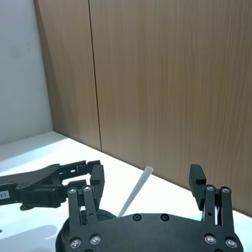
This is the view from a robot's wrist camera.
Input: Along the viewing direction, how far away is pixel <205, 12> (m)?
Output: 0.368 meters
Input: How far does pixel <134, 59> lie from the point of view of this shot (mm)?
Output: 522 millimeters
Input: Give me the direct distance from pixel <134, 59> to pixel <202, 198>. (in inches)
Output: 17.3 inches
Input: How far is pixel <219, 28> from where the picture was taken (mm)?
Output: 356 millimeters
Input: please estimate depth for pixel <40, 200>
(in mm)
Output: 239 millimeters
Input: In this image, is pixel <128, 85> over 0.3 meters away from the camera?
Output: Yes
